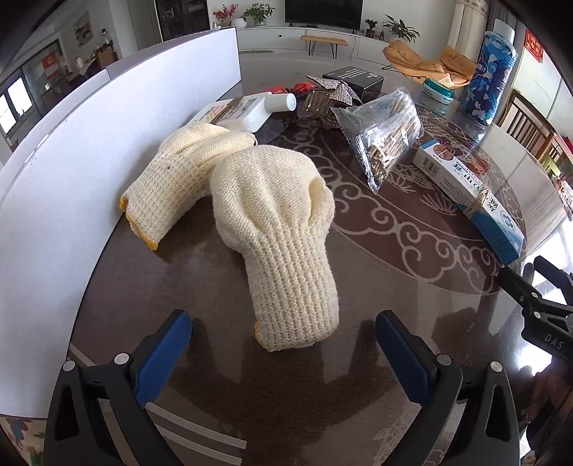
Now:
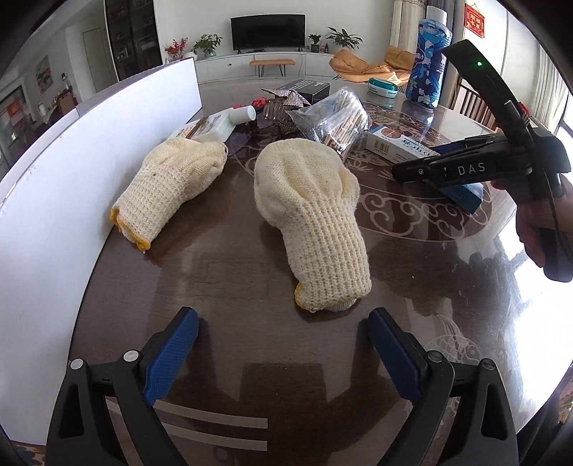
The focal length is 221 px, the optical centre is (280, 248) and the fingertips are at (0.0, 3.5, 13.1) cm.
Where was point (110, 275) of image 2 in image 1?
[116, 266]
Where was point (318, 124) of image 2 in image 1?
[367, 131]
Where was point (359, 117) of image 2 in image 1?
[412, 125]
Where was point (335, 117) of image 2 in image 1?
[386, 123]
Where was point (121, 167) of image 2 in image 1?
[140, 145]
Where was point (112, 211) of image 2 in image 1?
[122, 199]
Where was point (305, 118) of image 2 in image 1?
[352, 120]
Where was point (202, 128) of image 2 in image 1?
[233, 111]
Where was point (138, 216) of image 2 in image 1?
[146, 214]
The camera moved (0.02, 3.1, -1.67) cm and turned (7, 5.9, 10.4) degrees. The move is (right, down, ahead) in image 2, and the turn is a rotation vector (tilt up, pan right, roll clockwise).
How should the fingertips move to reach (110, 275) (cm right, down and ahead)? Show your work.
In image 1: (116, 266)
Lens distortion: too large to triangulate
Depth by eye ≈ 13.3 cm
Right of the camera ≈ -13.2 cm
Down from the camera ≈ 2.1 cm
Offset = (right, down, depth) − fingertips = (-13.2, 2.1, 13.3) − (0.0, 3.5, 13.1) = (-13.2, -1.4, 0.2) cm
Between the fingers? no
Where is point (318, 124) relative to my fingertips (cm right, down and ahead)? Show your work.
In image 1: (367, 131)
Lens distortion: large, but it mostly cancels out here
Corrected for the turn = (367, 131) rotated by (-7, -5.9, -10.4) degrees = (320, 156)
Disparity in y = 156 − 124 = 32 px
Pixels from centre = 156 − 248 = -92 px
Depth = (focal length × move down − pixels from centre × move ahead) / disparity = (221 × 3.1 − (-92) × (-1.67)) / 32 = (685.1 − 153.64) / 32 = 531.46 / 32 = 16.6 cm
Right of the camera ≈ 3.3 cm
Down from the camera ≈ -10.7 cm
Offset = (right, down, depth) − fingertips = (3.3, -10.7, 16.6) − (0.0, 3.5, 13.1) = (3.3, -14.2, 3.5) cm
Between the fingers? no
